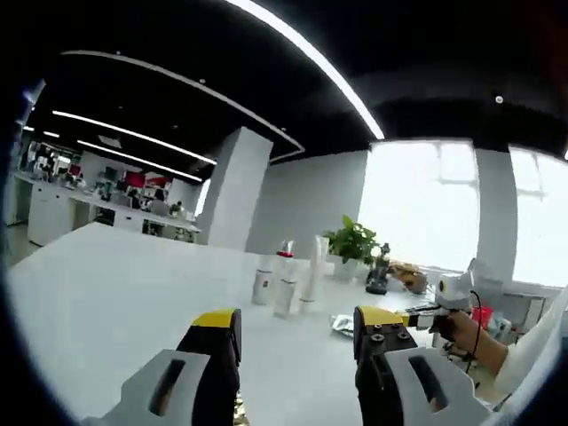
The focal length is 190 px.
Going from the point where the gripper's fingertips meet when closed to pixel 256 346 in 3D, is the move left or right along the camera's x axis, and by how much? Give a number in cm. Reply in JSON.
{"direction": "left", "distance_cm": 5.2}

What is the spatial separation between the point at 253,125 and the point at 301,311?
3.267 metres

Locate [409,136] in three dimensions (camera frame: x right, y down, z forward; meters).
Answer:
(1.785, -1.353, 2.250)

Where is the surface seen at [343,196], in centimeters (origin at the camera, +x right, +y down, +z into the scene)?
(77.1, -42.3, 277.2)

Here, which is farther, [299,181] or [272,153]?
[272,153]

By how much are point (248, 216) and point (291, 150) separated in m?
1.604

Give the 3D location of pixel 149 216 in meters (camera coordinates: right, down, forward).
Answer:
(-1.927, -0.100, 1.985)

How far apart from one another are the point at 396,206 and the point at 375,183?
1.549 feet

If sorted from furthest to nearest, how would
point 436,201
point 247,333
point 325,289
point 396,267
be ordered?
point 436,201 → point 396,267 → point 325,289 → point 247,333

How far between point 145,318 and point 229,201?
281.0 centimetres

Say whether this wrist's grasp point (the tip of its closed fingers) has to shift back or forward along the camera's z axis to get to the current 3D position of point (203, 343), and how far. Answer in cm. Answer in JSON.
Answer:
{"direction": "back", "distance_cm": 5.9}

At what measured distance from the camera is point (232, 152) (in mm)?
2779

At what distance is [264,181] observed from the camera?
14.097 feet

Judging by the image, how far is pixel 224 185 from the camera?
275.6cm

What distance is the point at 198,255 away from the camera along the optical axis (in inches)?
29.81

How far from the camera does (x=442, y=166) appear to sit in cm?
184.0

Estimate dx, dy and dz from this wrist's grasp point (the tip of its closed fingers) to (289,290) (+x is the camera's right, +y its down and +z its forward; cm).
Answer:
(-0.4, 8.5, 24.5)

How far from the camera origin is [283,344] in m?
0.257

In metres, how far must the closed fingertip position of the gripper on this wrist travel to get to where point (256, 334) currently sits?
0.207

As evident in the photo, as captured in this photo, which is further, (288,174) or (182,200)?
(182,200)

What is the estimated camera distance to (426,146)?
2.007 meters

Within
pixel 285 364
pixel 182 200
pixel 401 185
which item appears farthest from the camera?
pixel 182 200

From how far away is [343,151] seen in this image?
9.630 ft

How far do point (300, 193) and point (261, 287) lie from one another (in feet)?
10.157

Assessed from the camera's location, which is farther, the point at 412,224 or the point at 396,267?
the point at 412,224

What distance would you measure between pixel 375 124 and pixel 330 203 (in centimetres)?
140.3

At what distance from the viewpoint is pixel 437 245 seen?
70.26 inches
